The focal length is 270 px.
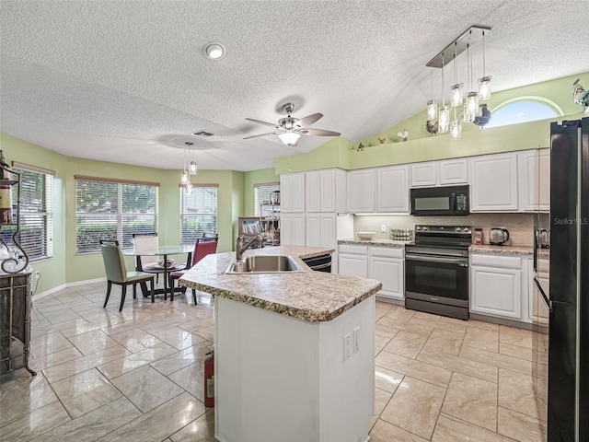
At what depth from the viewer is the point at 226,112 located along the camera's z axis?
11.4 feet

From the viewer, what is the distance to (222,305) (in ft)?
5.05

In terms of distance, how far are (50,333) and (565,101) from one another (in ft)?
23.0

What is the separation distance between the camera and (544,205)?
5.35ft

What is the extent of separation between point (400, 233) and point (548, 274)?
9.92 ft

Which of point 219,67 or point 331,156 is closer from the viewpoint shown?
point 219,67

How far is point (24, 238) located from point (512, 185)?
6.95 m

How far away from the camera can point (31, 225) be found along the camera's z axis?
14.2 feet

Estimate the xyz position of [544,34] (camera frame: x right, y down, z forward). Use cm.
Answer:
(268, -200, 293)

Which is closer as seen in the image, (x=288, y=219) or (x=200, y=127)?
(x=200, y=127)

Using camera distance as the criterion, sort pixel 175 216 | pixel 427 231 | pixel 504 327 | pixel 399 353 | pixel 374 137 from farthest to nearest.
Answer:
pixel 175 216, pixel 374 137, pixel 427 231, pixel 504 327, pixel 399 353

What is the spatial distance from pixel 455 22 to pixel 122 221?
6.49m

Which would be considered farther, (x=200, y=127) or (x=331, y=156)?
(x=331, y=156)

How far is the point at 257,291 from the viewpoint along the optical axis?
1452mm

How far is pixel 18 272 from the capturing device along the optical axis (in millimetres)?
2252

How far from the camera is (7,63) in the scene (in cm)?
227

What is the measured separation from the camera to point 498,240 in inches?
145

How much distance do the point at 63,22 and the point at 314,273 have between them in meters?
2.57

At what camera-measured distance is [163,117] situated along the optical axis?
11.3 feet

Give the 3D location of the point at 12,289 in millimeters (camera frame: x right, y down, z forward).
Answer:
(-2307, 561, 2236)

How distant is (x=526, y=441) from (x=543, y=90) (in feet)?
14.0

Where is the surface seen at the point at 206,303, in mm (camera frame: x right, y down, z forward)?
(-1374, 1287, 4273)

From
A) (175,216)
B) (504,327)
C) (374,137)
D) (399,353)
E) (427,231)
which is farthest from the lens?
(175,216)
